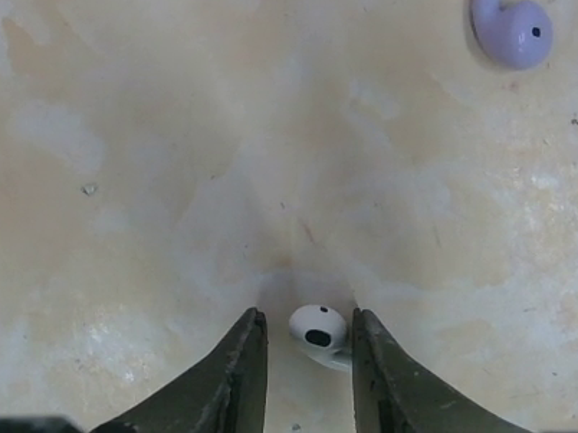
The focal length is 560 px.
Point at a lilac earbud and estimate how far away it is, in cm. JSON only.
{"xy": [516, 32], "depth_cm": 13.0}
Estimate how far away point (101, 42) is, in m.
0.141
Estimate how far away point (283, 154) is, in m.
0.145
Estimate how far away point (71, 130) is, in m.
0.145
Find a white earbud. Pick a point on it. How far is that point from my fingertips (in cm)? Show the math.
Where the fingertips would meet: at (311, 325), depth ≈ 14.9 cm
White earbud: at (318, 327), depth ≈ 15.1 cm
Ahead = object depth - fingertip depth = 15.1 - 14.9 = 0.2 cm
Right of the fingertips ≈ 0.2 cm
Down from the fingertips ≈ 0.1 cm
Distance = √(ahead² + right² + down²) = √(0.2² + 0.2² + 0.1²) = 0.3 cm
